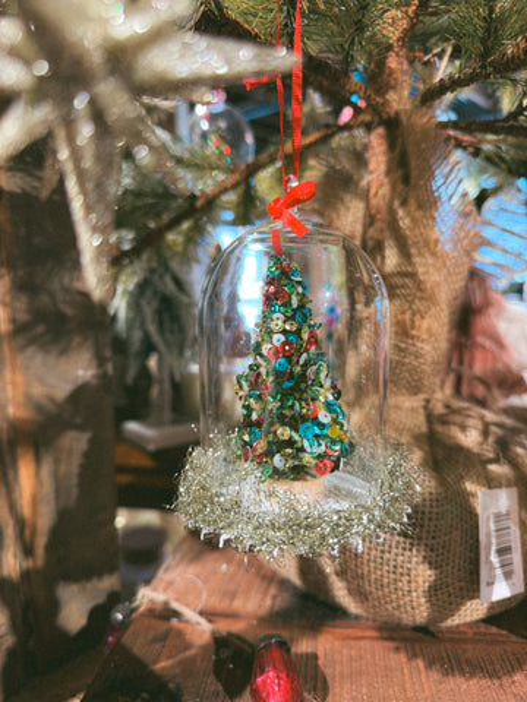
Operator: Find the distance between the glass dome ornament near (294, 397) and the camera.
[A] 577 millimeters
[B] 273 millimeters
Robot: B
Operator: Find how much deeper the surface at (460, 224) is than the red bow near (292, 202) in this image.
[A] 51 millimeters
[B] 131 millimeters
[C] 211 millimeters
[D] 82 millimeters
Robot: D
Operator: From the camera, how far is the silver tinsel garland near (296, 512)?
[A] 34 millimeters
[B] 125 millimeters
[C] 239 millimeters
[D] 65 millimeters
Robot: C
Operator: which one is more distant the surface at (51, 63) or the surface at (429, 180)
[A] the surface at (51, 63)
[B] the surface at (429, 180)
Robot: B
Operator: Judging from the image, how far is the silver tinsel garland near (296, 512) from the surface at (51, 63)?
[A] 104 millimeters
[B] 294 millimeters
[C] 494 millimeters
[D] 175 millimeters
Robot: D
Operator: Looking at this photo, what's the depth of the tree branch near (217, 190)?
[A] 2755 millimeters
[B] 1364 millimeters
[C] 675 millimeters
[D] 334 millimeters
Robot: D
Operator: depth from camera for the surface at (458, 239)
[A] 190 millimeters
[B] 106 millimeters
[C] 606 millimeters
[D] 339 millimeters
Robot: D
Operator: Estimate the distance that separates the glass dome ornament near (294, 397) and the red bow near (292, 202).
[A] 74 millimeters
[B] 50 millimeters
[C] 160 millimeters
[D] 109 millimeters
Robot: A
